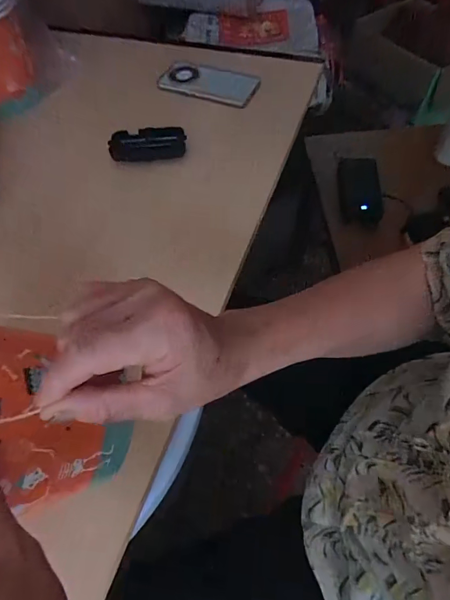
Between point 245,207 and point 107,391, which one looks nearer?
point 107,391

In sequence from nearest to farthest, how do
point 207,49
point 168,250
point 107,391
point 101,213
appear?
point 107,391, point 207,49, point 101,213, point 168,250

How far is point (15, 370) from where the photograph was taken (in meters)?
0.247

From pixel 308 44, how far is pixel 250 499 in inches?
47.03

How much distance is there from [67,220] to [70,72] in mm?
295

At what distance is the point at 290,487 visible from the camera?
0.540m

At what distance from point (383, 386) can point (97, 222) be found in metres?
0.736

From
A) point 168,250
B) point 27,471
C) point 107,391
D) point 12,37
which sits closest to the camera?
point 107,391

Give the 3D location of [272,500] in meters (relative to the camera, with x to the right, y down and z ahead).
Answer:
(0.065, 0.274, 0.533)

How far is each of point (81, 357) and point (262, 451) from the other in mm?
429

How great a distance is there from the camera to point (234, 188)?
1023 mm

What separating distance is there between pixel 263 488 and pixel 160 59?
31.79 inches

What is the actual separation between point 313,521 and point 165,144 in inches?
20.76

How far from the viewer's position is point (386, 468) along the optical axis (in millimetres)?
350

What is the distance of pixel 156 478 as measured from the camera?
1.331ft

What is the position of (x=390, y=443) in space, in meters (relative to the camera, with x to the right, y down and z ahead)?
(0.148, 0.130, 0.359)

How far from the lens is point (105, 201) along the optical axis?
35.99 inches

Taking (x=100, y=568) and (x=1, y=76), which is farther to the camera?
(x=1, y=76)

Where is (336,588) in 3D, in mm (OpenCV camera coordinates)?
(105, 274, 370)

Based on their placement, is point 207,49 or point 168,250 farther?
point 168,250

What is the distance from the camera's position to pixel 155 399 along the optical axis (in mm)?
214

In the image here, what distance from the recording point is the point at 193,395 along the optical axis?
224mm

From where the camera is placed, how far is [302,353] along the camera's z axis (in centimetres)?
28.8
